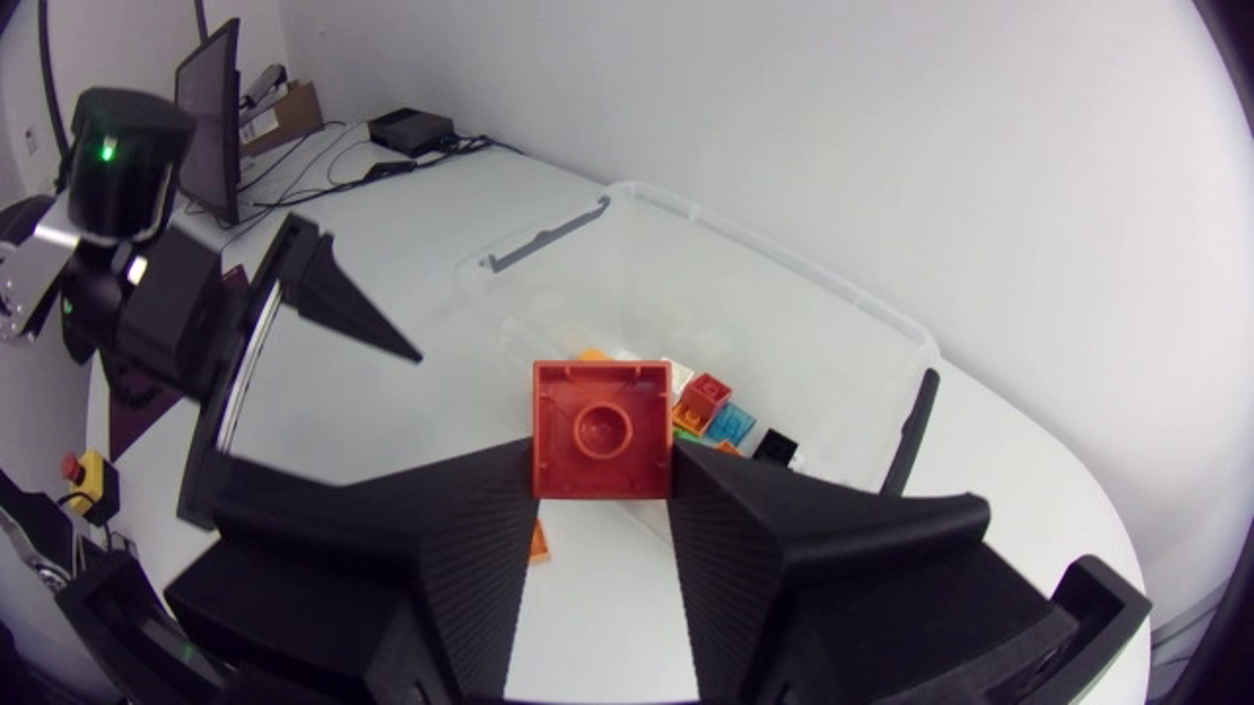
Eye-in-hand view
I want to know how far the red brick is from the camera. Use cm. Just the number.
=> 10.1
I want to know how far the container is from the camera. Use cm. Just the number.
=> 29.7
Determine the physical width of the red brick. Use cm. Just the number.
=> 3.1
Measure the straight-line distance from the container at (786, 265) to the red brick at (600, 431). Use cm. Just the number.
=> 24.4
